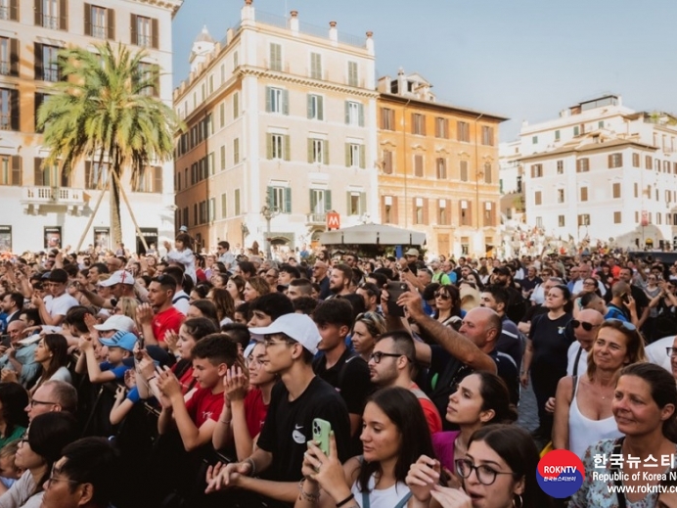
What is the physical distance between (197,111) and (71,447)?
43.4 meters

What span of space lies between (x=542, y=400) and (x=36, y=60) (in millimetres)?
33126

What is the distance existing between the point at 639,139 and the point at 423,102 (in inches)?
1170

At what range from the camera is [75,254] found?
19425 millimetres

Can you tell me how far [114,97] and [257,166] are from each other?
10170 millimetres

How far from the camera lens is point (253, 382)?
3.58m

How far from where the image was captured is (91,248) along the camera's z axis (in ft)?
84.4

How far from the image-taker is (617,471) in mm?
2734

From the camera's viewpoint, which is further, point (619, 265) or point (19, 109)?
point (19, 109)

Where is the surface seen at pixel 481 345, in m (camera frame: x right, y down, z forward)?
(1.08, 0.68, 4.58)

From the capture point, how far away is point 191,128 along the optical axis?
46484mm

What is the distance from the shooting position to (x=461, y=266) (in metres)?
16.4

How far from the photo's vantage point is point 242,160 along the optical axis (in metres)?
36.6

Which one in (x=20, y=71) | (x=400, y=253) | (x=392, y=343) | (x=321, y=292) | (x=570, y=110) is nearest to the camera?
(x=392, y=343)

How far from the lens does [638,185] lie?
59.1 meters

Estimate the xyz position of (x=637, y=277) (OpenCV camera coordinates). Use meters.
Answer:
(6.74, 0.53, 13.72)

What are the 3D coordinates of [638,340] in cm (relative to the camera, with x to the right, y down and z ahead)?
(188, 54, 383)

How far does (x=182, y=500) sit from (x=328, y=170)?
117 feet

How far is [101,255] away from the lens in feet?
66.7

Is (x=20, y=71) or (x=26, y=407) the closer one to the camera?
(x=26, y=407)

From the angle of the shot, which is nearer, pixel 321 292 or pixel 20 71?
pixel 321 292

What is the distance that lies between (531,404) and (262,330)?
6.15m

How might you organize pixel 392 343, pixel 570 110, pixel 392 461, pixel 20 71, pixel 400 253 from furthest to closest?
1. pixel 570 110
2. pixel 20 71
3. pixel 400 253
4. pixel 392 343
5. pixel 392 461
